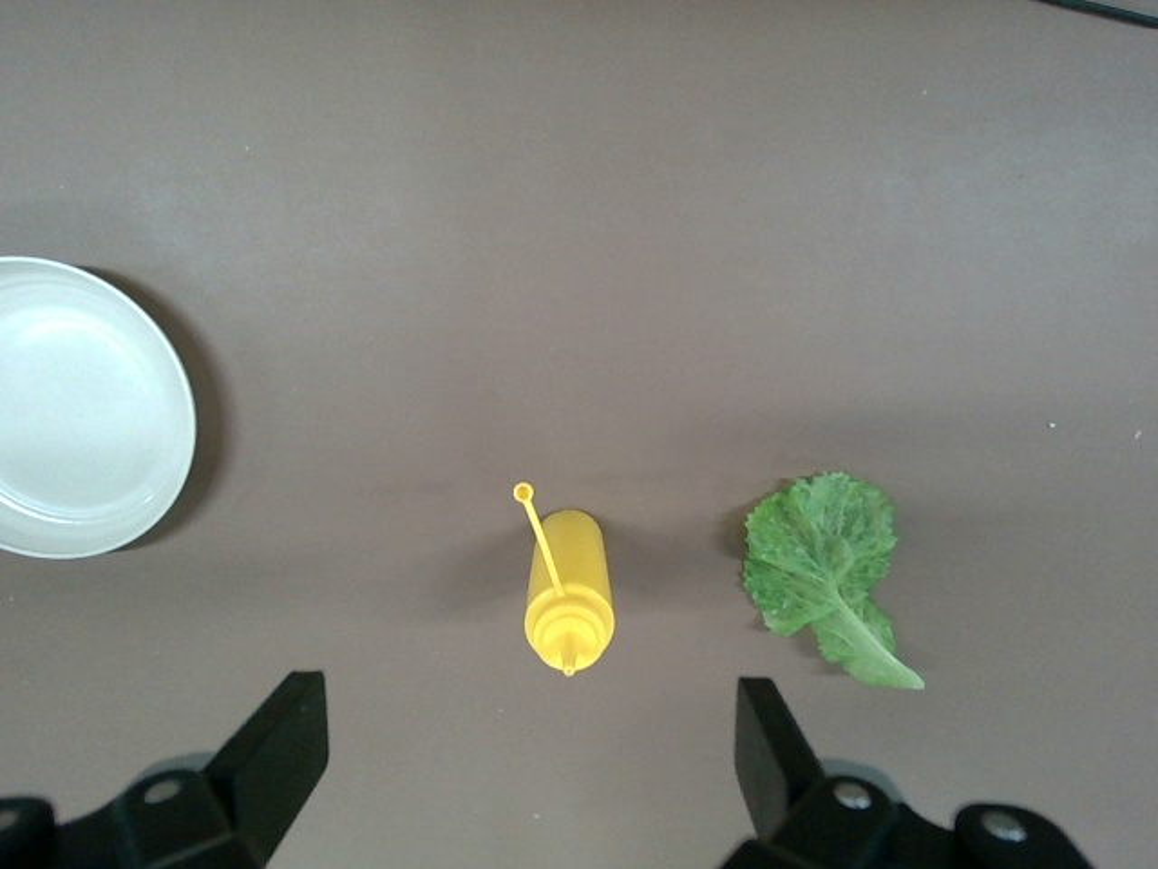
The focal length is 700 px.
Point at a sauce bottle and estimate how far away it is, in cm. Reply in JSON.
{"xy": [567, 612], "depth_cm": 36.2}
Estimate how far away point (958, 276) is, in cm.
47.5
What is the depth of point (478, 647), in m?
0.52
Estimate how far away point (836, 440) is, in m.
0.50
